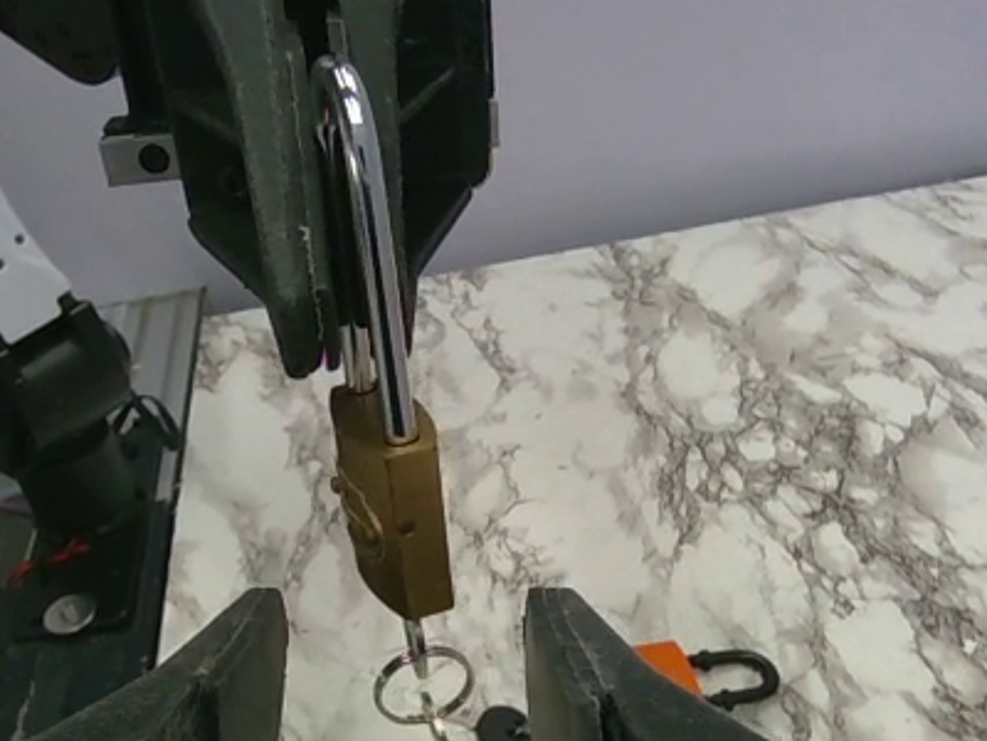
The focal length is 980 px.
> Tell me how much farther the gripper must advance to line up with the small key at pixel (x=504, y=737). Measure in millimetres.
I'd say 112 mm.
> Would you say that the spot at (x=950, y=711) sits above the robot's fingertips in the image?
No.
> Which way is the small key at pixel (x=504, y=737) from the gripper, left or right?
Right, no doubt.
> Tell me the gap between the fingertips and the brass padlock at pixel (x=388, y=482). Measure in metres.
About 0.026 m straight-line.
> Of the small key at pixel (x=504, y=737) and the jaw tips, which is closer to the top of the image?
The jaw tips are nearer the top of the image than the small key at pixel (x=504, y=737).
